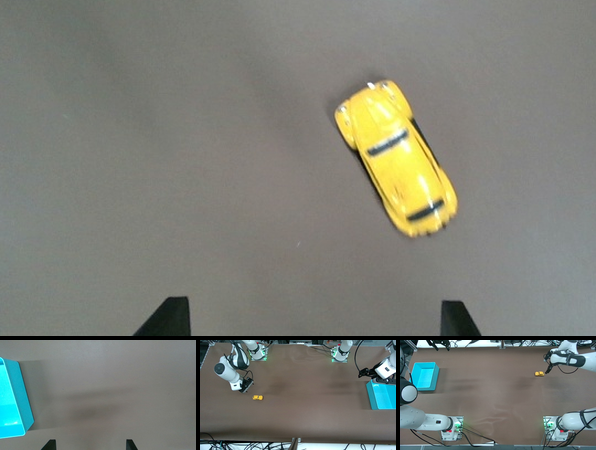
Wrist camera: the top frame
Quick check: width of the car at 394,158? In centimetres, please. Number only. 4.1
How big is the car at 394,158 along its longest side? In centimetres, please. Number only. 10.4
